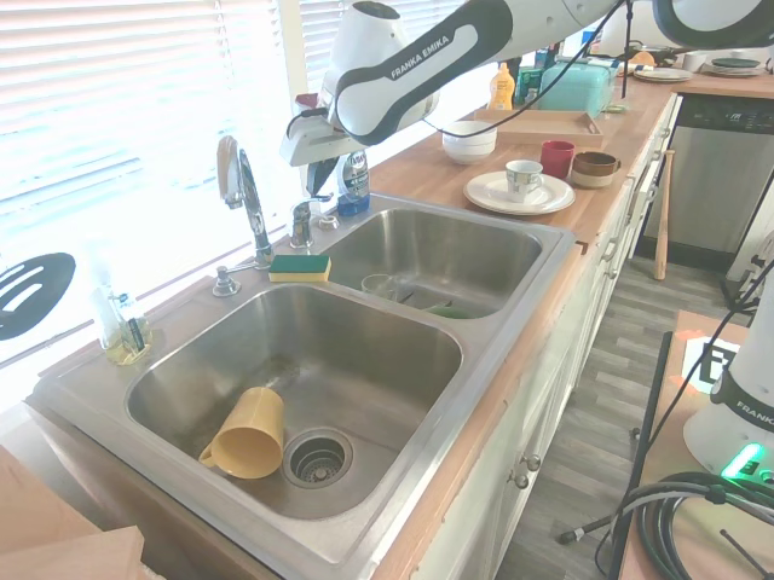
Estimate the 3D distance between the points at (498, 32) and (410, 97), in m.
0.12
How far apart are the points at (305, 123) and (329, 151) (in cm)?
8.5
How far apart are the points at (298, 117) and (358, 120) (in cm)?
15.2
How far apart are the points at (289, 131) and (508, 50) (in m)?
0.35
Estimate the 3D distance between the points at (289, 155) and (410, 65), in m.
0.27
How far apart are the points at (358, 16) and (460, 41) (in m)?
0.19
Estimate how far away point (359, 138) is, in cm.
65.1
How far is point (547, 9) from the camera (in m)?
0.52
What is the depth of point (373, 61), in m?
0.69
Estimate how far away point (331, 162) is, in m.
0.86
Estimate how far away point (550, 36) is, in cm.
54.9
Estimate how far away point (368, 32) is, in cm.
66.0
